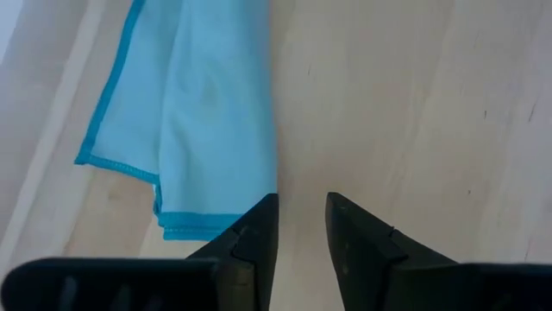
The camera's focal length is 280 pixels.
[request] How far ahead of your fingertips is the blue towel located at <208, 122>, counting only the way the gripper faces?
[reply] Approximately 6.8 centimeters.
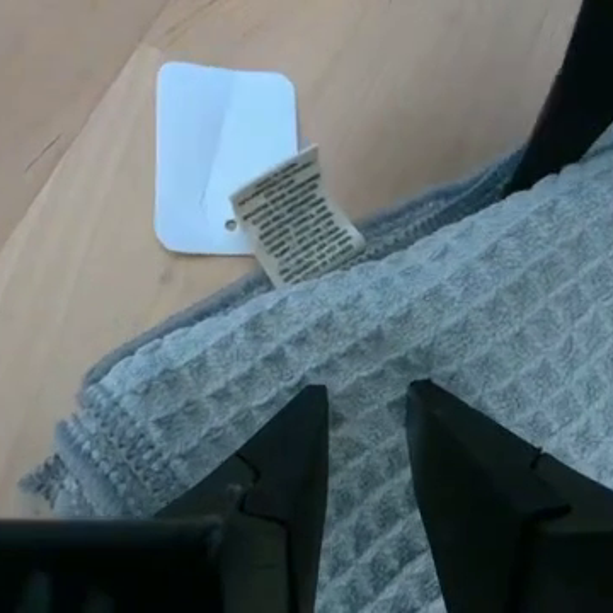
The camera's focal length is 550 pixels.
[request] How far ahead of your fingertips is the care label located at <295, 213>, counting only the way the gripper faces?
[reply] Approximately 4.2 centimeters.
